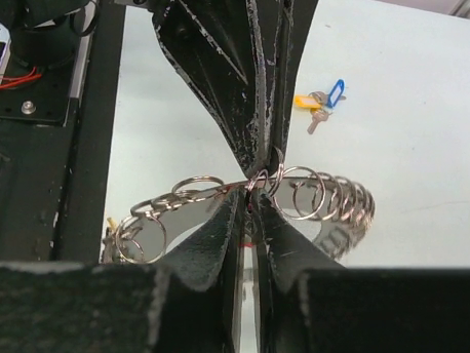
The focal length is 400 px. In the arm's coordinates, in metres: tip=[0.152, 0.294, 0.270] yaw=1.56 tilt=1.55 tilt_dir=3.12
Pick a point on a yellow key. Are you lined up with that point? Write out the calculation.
Yellow key: pixel (302, 101)
Spot straight below the gripper: (168, 346)
Gap right in the picture ≈ 0.142 m
Gap up in the picture ≈ 0.314 m
Picture right, in the arm's axes = (cos(yaw), sin(yaw)) = (cos(1.56), sin(1.56)) = (0.011, 1.000)
Picture up, in the arm's axes = (-sin(yaw), cos(yaw)) = (-1.000, 0.011)
Move = gap right × picture right + gap up × picture up = 0.142 × (0.011, 1.000) + 0.314 × (-1.000, 0.011) = (-0.312, 0.145) m
Target = tip + move = (0.152, 0.294) + (-0.312, 0.145) = (-0.160, 0.439) m
Distance to move = √((-0.312)² + 0.145²) = 0.344 m
Lined up (within 0.02 m)? 0.344 ≥ 0.02, so no
